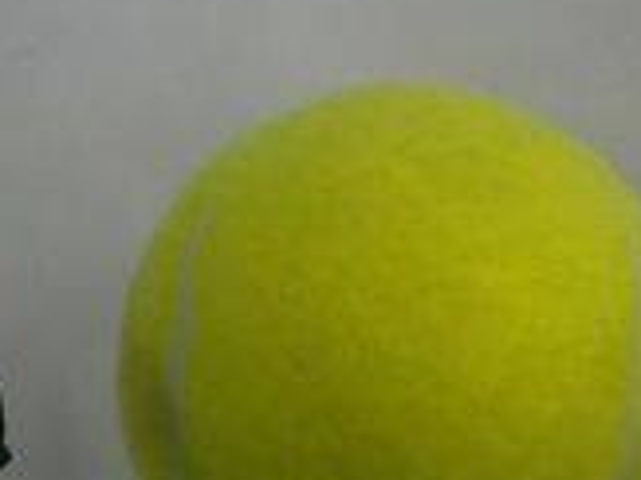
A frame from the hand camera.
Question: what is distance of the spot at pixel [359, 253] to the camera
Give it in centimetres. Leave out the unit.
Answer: 7.6

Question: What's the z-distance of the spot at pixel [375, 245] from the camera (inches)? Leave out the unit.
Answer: 3.0

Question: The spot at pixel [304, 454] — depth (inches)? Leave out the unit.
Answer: 2.9

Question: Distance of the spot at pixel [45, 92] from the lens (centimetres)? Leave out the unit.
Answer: 14.8

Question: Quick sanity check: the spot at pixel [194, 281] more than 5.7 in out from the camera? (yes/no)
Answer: No.

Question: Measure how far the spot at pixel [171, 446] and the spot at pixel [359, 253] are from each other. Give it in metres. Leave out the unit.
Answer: 0.026

